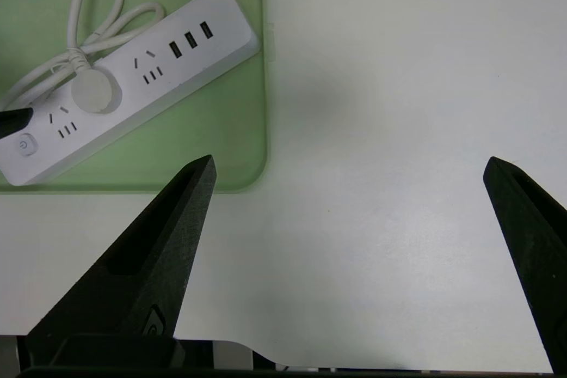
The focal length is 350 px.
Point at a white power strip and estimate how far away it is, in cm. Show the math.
Position in the image: (202, 39)
Edges: (0, 169), (243, 14)
Size in pixels = √((243 − 0)² + (169 − 14)²) = 288 px
Actual size ≈ 23.4 cm
Distance = focal length × actual size / size in pixels = 350 × 23.4 / 288 = 28.4 cm
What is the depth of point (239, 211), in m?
0.31
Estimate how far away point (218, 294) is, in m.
0.32
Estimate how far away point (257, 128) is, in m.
0.30
